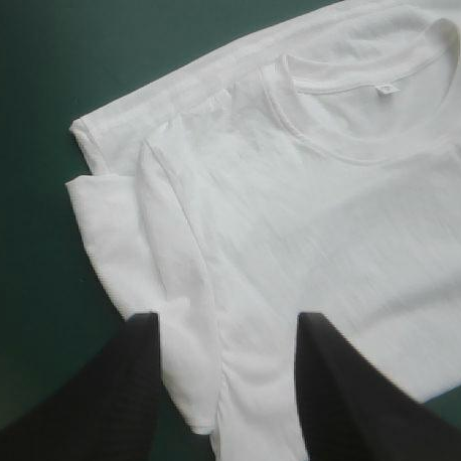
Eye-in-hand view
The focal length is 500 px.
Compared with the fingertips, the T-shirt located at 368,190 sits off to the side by eleven centimetres to the right.
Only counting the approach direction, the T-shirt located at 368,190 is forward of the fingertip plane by twenty-eight centimetres.
